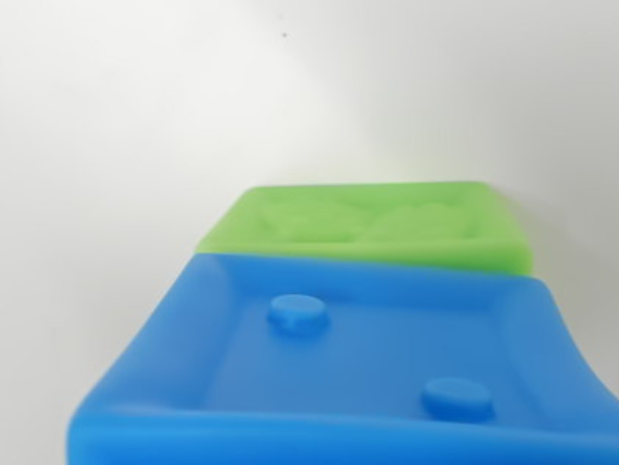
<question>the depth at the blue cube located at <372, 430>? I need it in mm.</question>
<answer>68mm.</answer>
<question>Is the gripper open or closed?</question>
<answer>Can't tell, no gripper visible</answer>
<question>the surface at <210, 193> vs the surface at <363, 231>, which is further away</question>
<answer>The surface at <210, 193>.</answer>
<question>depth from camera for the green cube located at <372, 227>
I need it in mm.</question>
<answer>132mm.</answer>
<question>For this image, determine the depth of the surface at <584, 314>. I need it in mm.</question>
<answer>169mm.</answer>
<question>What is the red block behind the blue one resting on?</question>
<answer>The block behind the blue one is green, not red, and it rests on a pale surface.</answer>
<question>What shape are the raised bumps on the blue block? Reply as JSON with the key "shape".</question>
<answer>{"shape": "round"}</answer>
